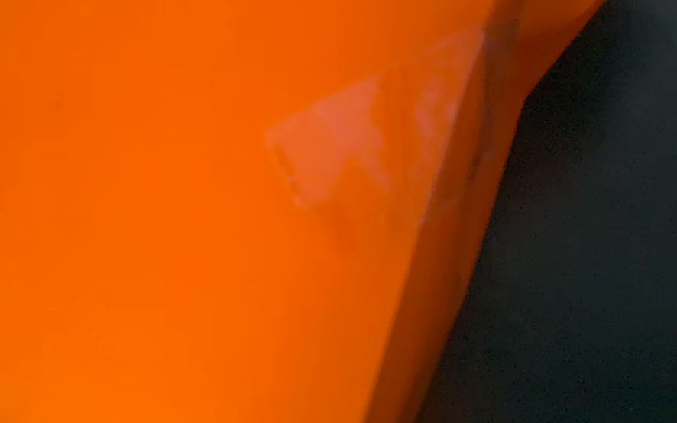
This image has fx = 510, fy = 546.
Input: What depth does the camera see the spot at pixel (x=476, y=95) at? Roughly is fine.
Output: ~72 millimetres
Input: Estimate the true distance between the spot at pixel (x=478, y=339) and the spot at pixel (x=126, y=327). Roughly is fine.
Output: ~95 millimetres
Input: depth check: the spot at pixel (x=126, y=327) beyond the spot at pixel (x=664, y=124)? (yes/no)
Output: no
Input: Find the difference in distance from the camera, the spot at pixel (x=478, y=339) versus the spot at pixel (x=338, y=299). Roughly is fine.
Output: ~74 millimetres
Input: What's the camera's distance to the spot at pixel (x=127, y=134)? Roughly is fine.
Output: ~70 millimetres
